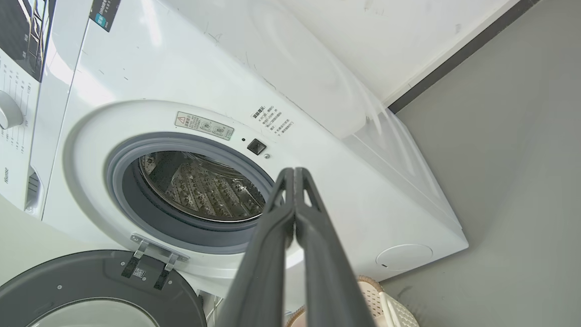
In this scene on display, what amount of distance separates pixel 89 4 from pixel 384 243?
1.847 ft

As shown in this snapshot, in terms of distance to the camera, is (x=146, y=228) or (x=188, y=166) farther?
(x=188, y=166)

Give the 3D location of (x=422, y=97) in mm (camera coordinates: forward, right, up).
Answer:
(883, 477, 238)

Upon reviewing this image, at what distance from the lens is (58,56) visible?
288mm

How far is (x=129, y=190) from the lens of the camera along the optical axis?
0.496 meters

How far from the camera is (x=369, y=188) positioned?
1.273 ft

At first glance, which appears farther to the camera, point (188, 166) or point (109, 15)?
point (188, 166)

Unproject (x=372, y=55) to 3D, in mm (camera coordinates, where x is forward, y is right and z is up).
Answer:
(829, 279, 367)

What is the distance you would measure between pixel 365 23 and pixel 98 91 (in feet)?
2.465

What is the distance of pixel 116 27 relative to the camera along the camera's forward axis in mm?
260

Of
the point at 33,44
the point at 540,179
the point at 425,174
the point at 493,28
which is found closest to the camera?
the point at 33,44

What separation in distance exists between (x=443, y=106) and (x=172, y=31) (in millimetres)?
806

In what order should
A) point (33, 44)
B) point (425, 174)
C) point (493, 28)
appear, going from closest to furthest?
1. point (33, 44)
2. point (425, 174)
3. point (493, 28)

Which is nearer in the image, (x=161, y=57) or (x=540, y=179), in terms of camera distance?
(x=161, y=57)

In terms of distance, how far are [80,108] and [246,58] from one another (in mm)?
246

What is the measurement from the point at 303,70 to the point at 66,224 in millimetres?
604

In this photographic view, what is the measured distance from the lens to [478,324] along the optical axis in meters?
0.426

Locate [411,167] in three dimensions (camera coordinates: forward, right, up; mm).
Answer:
(537, 264, -8)

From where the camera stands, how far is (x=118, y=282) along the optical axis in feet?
1.700

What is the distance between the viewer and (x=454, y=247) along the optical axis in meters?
0.489

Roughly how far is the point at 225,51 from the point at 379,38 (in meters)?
0.695

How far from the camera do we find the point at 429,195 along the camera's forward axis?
504mm

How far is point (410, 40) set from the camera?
78.5cm
